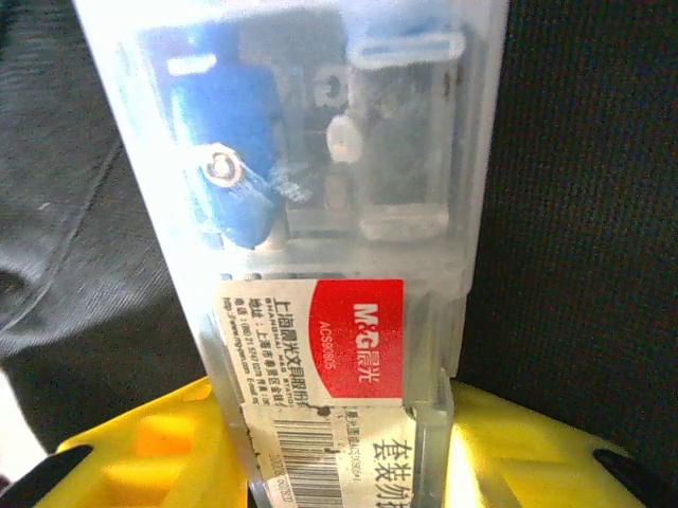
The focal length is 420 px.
1. how far is the spot at pixel (573, 219) from the spot at pixel (620, 180) in real life
0.9 centimetres.
2. distance from camera to the spot at pixel (243, 314)?
A. 6.1 centimetres B. 10.5 centimetres
A
3. The spot at pixel (464, 391) is less than 5 centimetres from camera, true?
A. No B. Yes
A
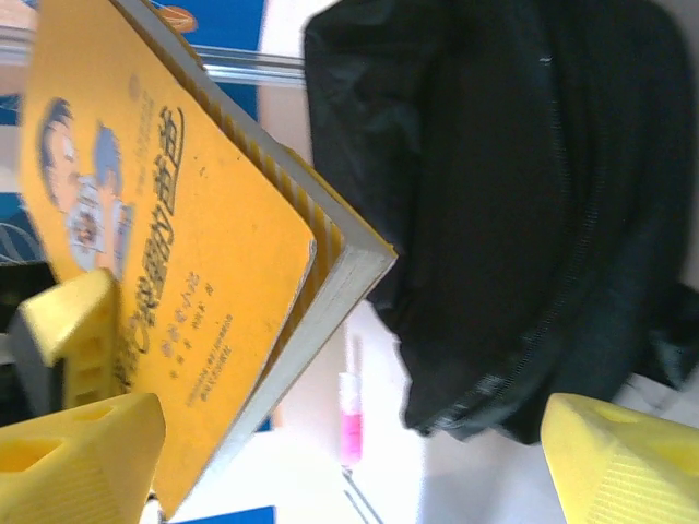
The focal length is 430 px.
4. how far is the spot at pixel (258, 374) from the spot at pixel (666, 71) in real life
A. 20.3 centimetres B. 34.4 centimetres
A
5. distance from camera to the spot at pixel (273, 241)?
A. 18.1 centimetres B. 52.0 centimetres C. 30.7 centimetres D. 10.7 centimetres
D
6. The spot at pixel (666, 71) is less than 10 centimetres from camera, true?
A. No B. Yes
A
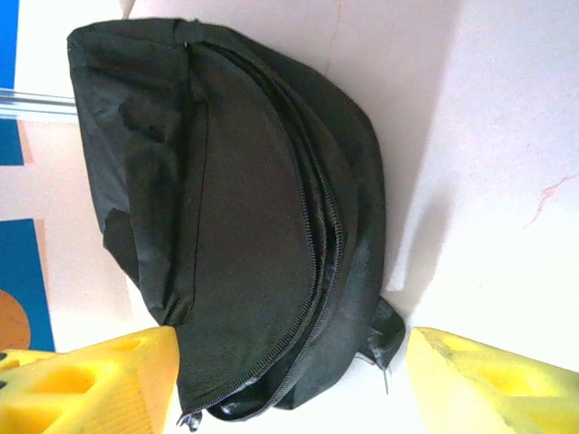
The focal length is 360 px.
7. how far is the spot at pixel (409, 283) from the spot at pixel (168, 27) in real life
A. 49.7 centimetres B. 12.7 centimetres C. 25.2 centimetres
C
8. distance from camera to the spot at pixel (292, 252)?
A. 40.6 centimetres B. 20.7 centimetres
B
9. The spot at pixel (409, 283) is less than 49 centimetres from camera, true?
A. Yes B. No
A
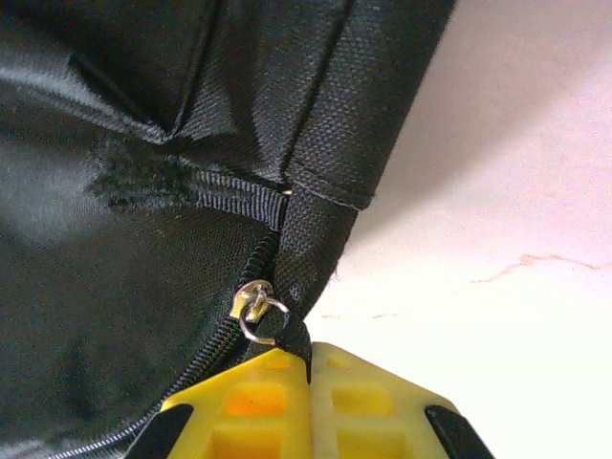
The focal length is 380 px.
10. how far is the spot at pixel (458, 115) from the spot at pixel (13, 169) in real life
A. 11.3 centimetres B. 18.3 centimetres C. 29.6 centimetres
B
11. distance from camera to the spot at pixel (13, 169)?
A. 10.6 centimetres B. 16.1 centimetres
B
12. The spot at pixel (151, 261) is less than 30 centimetres from camera, true?
A. Yes B. No
A
